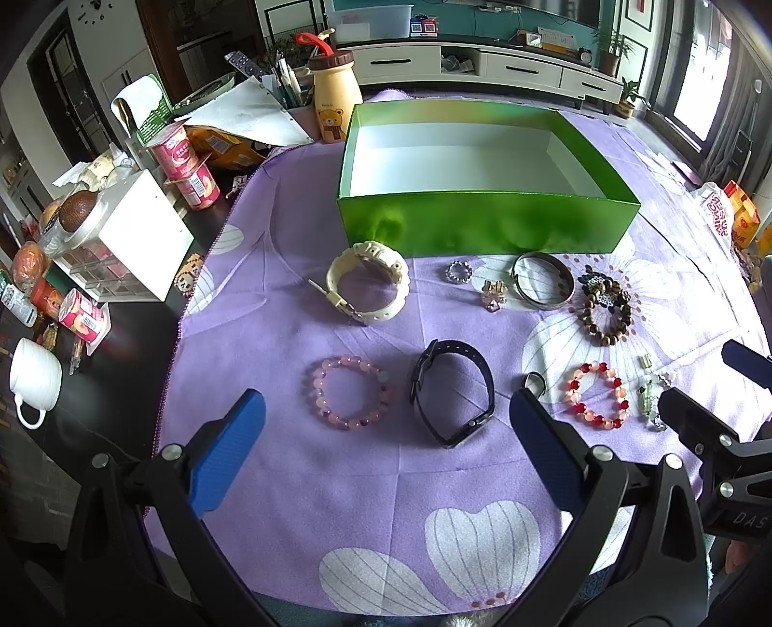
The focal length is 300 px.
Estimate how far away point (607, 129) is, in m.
0.42
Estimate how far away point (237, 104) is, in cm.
33.8
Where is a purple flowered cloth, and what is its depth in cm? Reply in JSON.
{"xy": [376, 519], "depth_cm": 15.7}
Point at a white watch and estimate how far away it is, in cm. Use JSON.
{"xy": [384, 262], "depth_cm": 21.5}
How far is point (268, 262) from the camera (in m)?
0.27
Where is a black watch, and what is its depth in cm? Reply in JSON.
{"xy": [438, 347], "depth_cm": 20.3}
